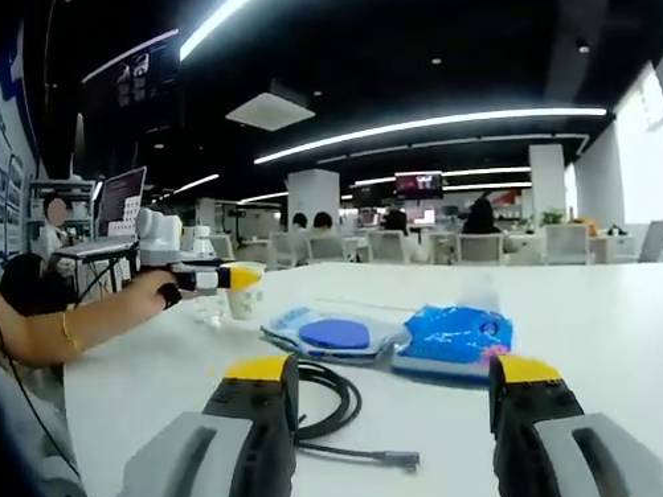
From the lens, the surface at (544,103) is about 2811 millimetres away.
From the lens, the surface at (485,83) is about 2748 millimetres away.
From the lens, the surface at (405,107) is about 3757 millimetres away.
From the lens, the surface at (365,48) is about 2397 millimetres away.
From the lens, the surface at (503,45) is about 1911 millimetres away.
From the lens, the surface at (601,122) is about 2710 millimetres away.
